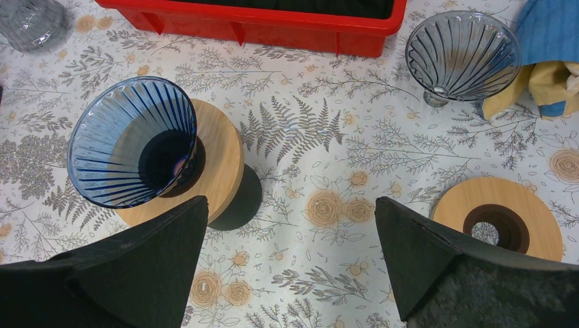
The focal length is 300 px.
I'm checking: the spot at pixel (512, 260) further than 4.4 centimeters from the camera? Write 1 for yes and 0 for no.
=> 1
